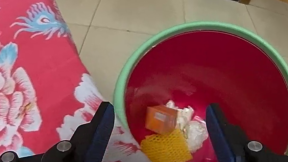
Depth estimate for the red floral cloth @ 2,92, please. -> 15.2 cm
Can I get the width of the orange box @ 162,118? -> 6.5 cm
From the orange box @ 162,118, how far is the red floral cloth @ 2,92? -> 29.6 cm
